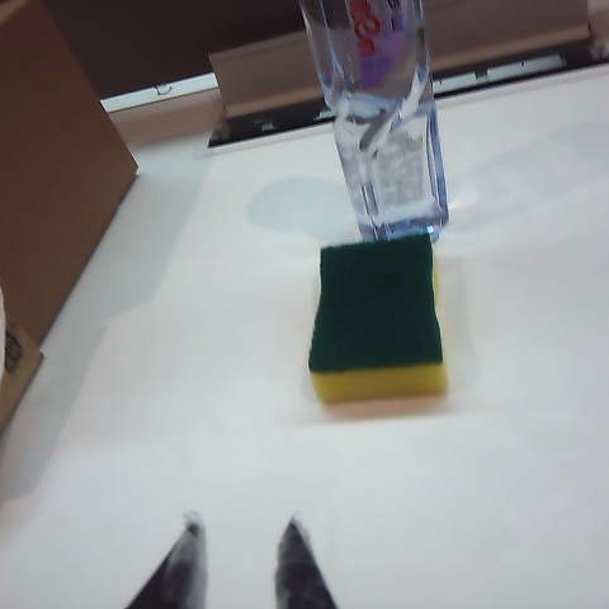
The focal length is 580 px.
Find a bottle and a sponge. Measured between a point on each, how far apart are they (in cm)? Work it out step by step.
Bottle: pixel (382, 114), depth ≈ 32.1 cm
Sponge: pixel (378, 319), depth ≈ 31.2 cm
Difference in the image plane ≈ 11.3 cm
Depth difference = 32.1 - 31.2 = 0.9 cm
Distance = √(difference in the image plane² + depth difference²) = √(11.3² + 0.9²) = 11.3 cm
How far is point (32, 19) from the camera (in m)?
0.45
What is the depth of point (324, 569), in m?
0.26
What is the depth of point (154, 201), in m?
0.54
